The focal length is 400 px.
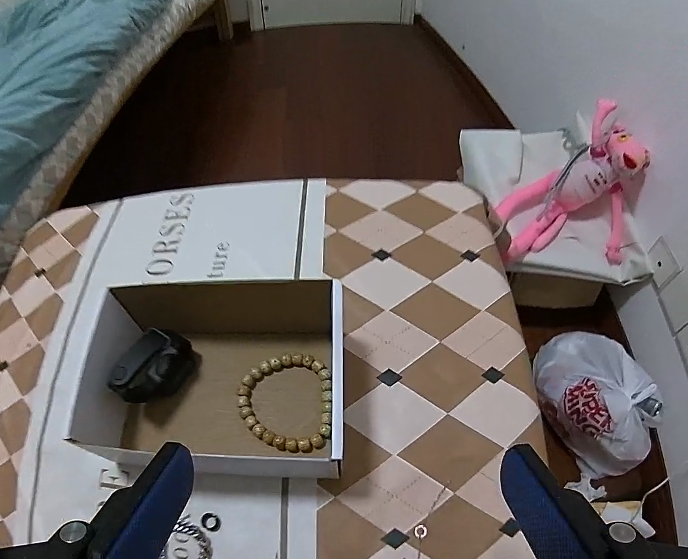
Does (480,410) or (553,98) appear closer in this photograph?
(480,410)

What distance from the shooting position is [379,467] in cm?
25.9

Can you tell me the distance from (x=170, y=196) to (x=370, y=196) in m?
0.228

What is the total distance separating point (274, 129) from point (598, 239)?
1051mm

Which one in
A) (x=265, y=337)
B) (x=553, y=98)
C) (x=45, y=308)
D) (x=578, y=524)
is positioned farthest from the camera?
(x=553, y=98)

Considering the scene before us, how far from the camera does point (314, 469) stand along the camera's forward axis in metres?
0.219

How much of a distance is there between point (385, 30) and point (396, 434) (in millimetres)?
2310

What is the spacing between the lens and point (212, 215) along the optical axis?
1.343 feet

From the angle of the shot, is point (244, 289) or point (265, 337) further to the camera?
point (265, 337)

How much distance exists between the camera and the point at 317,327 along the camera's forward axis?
314mm

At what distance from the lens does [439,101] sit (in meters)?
1.447

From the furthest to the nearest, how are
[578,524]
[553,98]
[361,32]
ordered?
[361,32], [553,98], [578,524]

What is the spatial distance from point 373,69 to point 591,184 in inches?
48.77

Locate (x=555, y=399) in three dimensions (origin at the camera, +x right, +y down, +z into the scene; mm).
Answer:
(382, 205, 628)

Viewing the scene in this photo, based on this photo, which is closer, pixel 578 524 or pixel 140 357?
pixel 578 524

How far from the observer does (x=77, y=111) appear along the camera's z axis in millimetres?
598

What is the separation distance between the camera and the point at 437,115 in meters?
1.379

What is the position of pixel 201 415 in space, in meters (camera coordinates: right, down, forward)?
(-0.109, 0.101, 0.280)

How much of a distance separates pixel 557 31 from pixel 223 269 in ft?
3.441

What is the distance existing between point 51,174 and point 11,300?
0.965 feet

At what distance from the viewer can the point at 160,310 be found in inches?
11.59

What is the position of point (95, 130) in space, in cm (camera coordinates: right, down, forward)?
(-49.2, -31.9, 65.9)

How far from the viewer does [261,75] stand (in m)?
1.599
